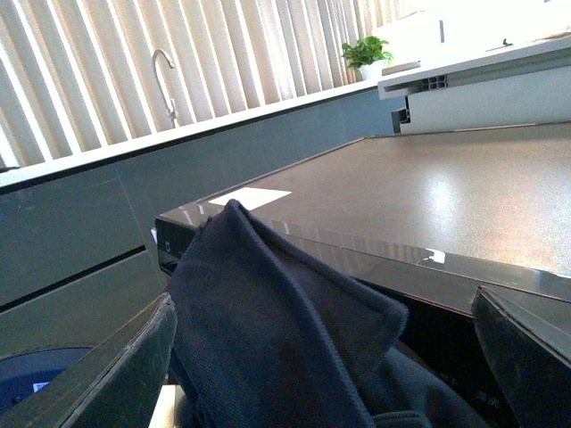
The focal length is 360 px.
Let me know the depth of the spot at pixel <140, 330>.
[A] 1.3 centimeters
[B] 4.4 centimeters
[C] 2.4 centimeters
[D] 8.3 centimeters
[D] 8.3 centimeters
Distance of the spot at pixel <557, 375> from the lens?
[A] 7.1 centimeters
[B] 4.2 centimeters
[A] 7.1 centimeters
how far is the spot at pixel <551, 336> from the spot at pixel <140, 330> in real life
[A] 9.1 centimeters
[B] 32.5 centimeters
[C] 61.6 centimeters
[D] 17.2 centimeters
[A] 9.1 centimeters
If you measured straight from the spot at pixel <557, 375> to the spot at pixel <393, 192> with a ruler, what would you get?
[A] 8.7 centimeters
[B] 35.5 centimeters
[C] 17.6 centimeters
[B] 35.5 centimeters
